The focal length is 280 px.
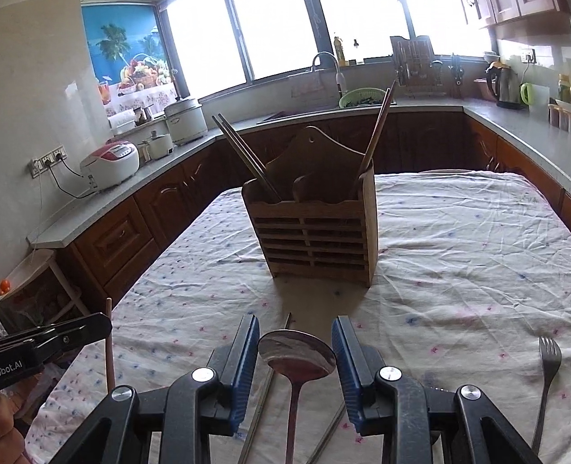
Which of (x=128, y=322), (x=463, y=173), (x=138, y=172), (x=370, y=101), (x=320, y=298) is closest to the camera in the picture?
(x=320, y=298)

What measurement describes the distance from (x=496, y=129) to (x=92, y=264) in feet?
5.142

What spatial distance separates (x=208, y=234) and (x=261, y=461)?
453 millimetres

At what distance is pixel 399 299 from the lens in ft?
0.968

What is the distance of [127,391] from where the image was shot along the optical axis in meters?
0.064

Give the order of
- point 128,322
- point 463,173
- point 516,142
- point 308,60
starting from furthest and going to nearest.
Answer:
point 308,60
point 516,142
point 463,173
point 128,322

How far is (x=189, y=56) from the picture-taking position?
2.082 meters

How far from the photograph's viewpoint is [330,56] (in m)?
1.600

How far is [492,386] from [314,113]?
1.459 m

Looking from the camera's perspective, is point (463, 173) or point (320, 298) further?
point (463, 173)

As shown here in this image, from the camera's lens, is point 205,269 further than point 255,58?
No

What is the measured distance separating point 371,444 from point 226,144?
5.528ft

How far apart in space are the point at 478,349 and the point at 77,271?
123.1 centimetres

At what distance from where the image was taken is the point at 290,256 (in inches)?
14.05

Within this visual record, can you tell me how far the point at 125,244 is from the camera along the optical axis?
3.464ft

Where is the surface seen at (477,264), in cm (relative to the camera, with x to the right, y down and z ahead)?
(25.4, 3.9, 29.9)

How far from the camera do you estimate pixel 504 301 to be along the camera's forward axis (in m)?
0.239

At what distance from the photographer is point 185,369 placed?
279 mm

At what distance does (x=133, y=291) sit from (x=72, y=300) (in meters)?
0.817

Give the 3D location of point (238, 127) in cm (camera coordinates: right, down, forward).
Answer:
(-30.8, -68.6, 170.1)

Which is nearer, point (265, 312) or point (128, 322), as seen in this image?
point (265, 312)

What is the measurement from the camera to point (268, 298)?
1.163 feet

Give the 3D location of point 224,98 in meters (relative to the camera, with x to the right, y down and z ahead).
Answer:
(-0.514, -1.118, 2.081)
